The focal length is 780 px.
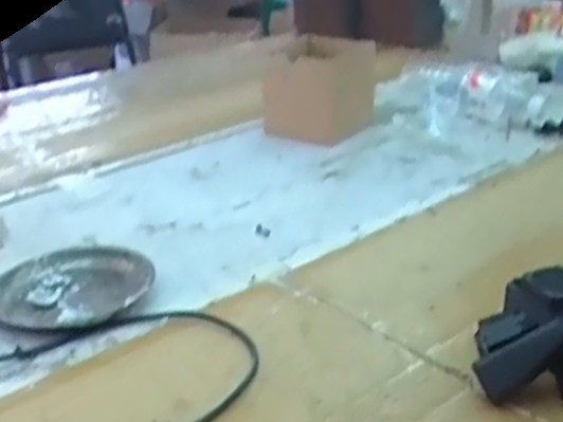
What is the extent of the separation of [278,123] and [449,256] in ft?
1.276

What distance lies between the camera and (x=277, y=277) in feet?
2.429

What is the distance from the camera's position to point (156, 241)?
0.814m

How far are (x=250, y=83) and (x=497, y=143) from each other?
44.8 centimetres

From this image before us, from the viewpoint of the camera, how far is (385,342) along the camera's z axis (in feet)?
2.075

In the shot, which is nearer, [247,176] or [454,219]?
[454,219]

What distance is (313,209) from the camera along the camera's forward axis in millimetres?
871

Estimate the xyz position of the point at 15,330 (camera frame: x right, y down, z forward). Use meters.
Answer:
(-0.224, 0.101, 0.662)

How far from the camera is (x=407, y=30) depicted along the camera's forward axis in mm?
1640

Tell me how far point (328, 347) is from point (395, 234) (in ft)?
0.709

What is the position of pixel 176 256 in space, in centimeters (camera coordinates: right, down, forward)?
(-10.5, 4.5, 77.9)

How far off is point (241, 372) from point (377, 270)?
0.664 ft

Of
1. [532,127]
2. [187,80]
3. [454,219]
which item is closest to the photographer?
[454,219]

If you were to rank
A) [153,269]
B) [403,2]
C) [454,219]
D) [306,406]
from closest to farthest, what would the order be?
[306,406]
[153,269]
[454,219]
[403,2]

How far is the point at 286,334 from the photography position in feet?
2.114

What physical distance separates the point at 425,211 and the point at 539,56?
67.4 centimetres

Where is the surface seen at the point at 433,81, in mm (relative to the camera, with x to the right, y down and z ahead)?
(230, -196, 1168)

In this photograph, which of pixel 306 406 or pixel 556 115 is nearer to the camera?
pixel 306 406

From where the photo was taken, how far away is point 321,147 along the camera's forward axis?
1033 mm

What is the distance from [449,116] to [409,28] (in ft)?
1.923

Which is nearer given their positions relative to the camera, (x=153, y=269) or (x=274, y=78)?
(x=153, y=269)

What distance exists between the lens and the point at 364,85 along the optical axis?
107.1 centimetres

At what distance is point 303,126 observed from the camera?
104.9cm
